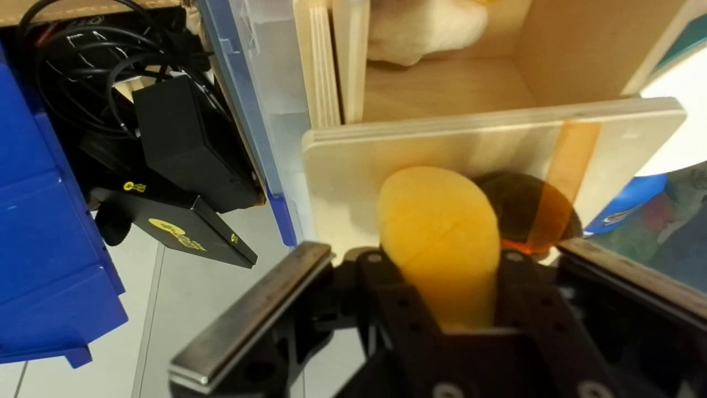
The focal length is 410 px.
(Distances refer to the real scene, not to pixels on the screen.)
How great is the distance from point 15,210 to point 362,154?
1.202 ft

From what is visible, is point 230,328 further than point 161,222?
No

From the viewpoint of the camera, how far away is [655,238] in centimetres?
47.3

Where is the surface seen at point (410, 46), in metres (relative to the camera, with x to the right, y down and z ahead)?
(0.029, -0.075, 0.200)

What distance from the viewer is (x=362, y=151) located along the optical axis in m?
0.158

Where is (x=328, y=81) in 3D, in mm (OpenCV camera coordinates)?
(-11, -52, 180)

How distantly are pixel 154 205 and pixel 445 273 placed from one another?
17.44 inches

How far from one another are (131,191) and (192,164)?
0.118m

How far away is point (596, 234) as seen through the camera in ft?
1.847

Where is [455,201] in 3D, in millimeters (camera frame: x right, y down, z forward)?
(35, 1, 137)

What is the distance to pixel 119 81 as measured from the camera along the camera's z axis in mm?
405

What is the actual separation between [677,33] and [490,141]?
0.233 feet

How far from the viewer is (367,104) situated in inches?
8.62

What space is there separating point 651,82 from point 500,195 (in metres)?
0.118

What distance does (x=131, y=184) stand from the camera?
0.470 metres

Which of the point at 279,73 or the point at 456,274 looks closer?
the point at 456,274

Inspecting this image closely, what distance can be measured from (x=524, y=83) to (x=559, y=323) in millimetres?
176

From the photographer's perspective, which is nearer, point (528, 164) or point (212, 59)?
point (528, 164)

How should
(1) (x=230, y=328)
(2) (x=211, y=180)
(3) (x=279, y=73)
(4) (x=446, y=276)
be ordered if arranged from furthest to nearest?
(2) (x=211, y=180), (3) (x=279, y=73), (4) (x=446, y=276), (1) (x=230, y=328)

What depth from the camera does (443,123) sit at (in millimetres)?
155

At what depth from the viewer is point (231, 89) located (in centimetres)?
28.8

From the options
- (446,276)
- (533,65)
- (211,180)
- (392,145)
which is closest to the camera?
(446,276)

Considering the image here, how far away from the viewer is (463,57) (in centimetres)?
24.3
